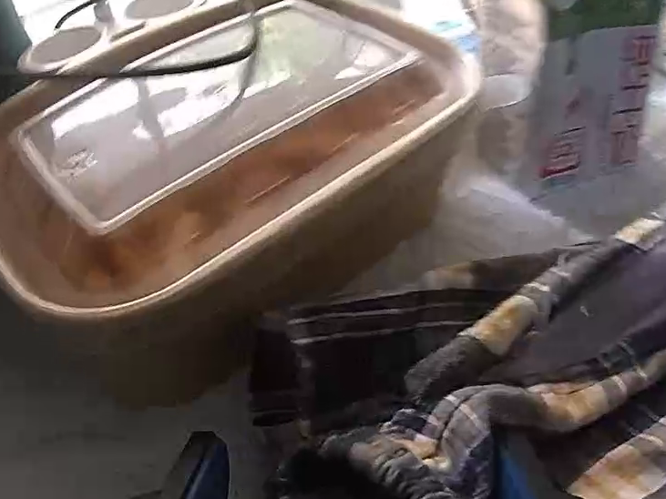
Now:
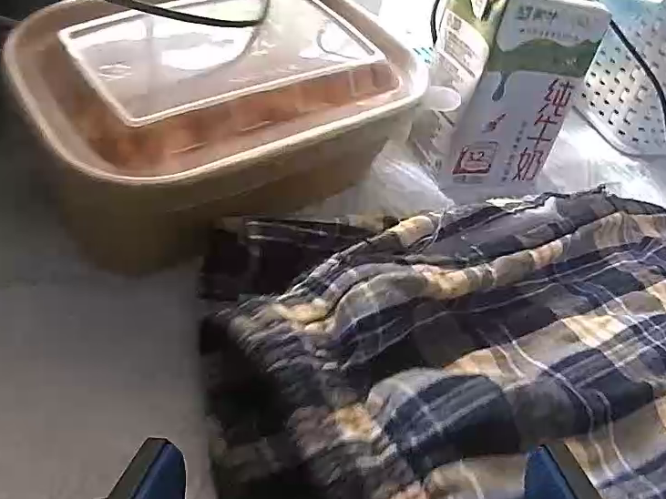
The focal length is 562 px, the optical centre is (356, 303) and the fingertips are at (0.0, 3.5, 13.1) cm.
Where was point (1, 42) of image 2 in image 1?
out of view
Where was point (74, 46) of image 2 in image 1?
[28, 148]
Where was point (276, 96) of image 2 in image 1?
[289, 140]
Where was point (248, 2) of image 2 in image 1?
[231, 34]
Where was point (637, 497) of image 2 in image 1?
out of view
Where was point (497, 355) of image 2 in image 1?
[643, 446]
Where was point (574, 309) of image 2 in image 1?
out of view
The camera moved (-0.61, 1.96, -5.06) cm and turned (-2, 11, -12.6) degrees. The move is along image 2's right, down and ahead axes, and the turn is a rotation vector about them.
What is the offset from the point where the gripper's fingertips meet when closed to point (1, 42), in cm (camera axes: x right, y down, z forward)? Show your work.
Same point in image 1: out of view, so can't triangulate
Depth by eye ≈ 16.5 cm
Right of the camera ≈ -13.5 cm
Down from the camera ≈ -9.9 cm
From the fingertips = (right, down, depth) − fingertips = (-13.5, -9.9, 16.5) − (0.0, 3.5, 13.1) = (-13.5, -13.4, 3.4) cm
Between the fingers? no
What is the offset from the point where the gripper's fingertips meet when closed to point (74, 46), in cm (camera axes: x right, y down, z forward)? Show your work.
Same point in image 1: (28, 148)
Lens distortion: significant, but it mostly cancels in the depth
Without the rotation = (28, 148) rotated by (2, -11, 12.6) degrees = (-88, 11)
Shift in x = -88 − 74 = -162 px
Pixels from centre = -88 − 356 = -444 px
Depth = (focal length × move right − pixels from centre × move ahead) ÷ shift = (562 × (-0.61) − (-444) × (-5.06)) ÷ (-162) = (-342.82 − 2246.64) ÷ (-162) = -2589.46 ÷ (-162) = 16.0 cm
Right of the camera ≈ -9.7 cm
Down from the camera ≈ -8.8 cm
From the fingertips = (right, down, depth) − fingertips = (-9.7, -8.8, 16.0) − (0.0, 3.5, 13.1) = (-9.7, -12.3, 2.9) cm
Between the fingers? no
